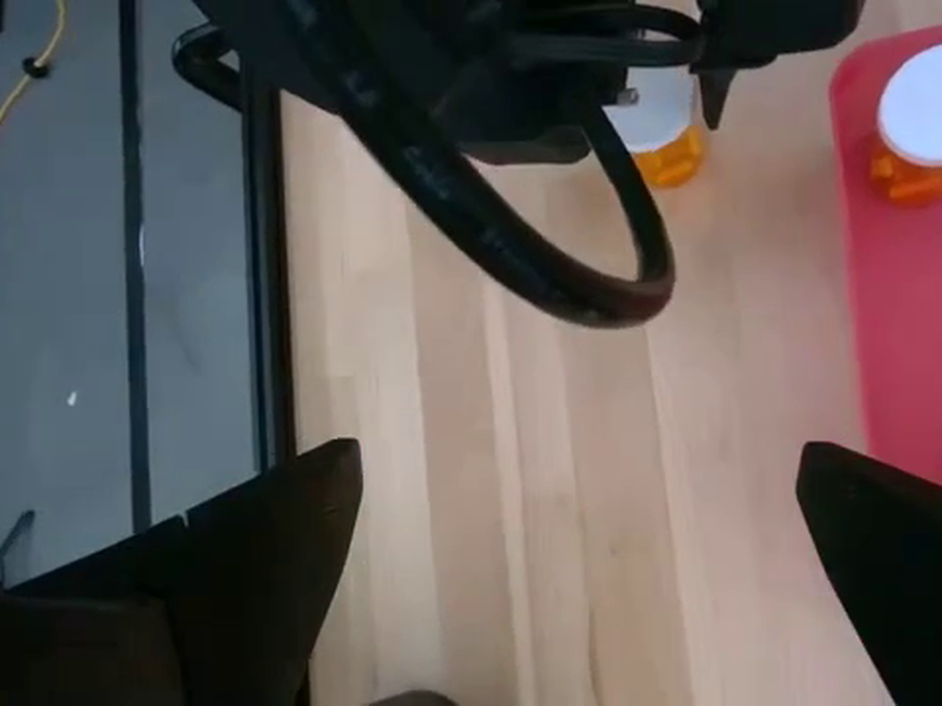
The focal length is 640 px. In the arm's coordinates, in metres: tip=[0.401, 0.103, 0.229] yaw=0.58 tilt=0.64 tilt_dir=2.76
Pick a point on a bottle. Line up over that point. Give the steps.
Bottle: pixel (654, 114)
Where the gripper would land: (704, 466)
Gap right in the picture ≈ -0.005 m
Gap up in the picture ≈ 0.156 m
Picture right, in the arm's axes = (cos(yaw), sin(yaw)) = (cos(0.58), sin(0.58)) = (0.836, 0.548)
Picture up, in the arm's axes = (-sin(yaw), cos(yaw)) = (-0.548, 0.836)
Move = gap right × picture right + gap up × picture up = -0.005 × (0.836, 0.548) + 0.156 × (-0.548, 0.836) = (-0.090, 0.128) m
Target = tip + move = (0.401, 0.103) + (-0.090, 0.128) = (0.311, 0.231) m
Length of the move = √((-0.090)² + 0.128²) = 0.156 m
Lined up to begin with (within 0.02 m)? 0.156 ≥ 0.02, so no
